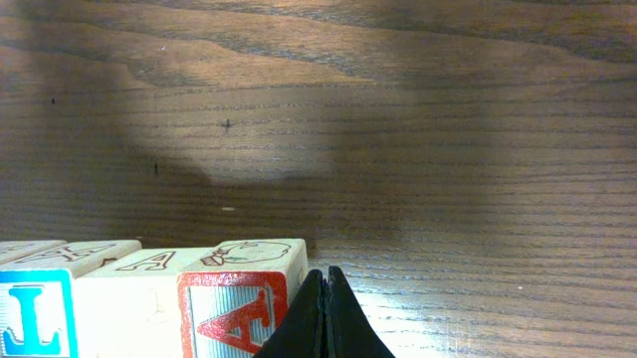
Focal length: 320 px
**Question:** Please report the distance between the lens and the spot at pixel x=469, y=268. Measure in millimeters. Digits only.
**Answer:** 121

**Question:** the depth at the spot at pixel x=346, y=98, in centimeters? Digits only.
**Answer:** 12.9

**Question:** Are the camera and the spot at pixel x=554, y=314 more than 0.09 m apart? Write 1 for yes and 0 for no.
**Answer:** 1

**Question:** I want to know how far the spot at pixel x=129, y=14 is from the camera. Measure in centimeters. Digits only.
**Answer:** 14.4

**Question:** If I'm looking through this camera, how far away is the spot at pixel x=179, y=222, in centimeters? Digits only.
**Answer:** 13.9

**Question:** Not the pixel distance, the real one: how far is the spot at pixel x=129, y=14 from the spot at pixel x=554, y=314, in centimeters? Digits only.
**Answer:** 21.2

